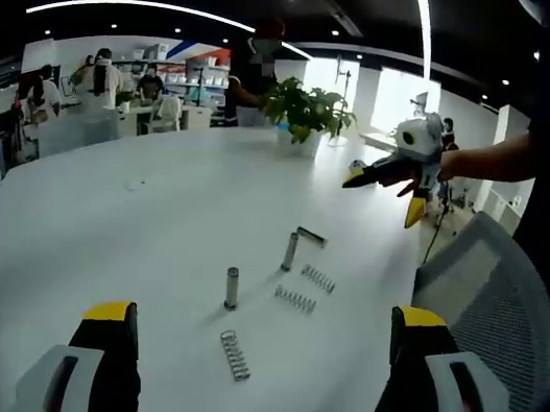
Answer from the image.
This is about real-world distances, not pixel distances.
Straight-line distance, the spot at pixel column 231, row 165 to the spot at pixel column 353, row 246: 448 mm.
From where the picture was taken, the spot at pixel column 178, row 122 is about 2619 mm away.
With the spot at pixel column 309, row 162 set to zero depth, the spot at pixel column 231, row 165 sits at -184 mm.
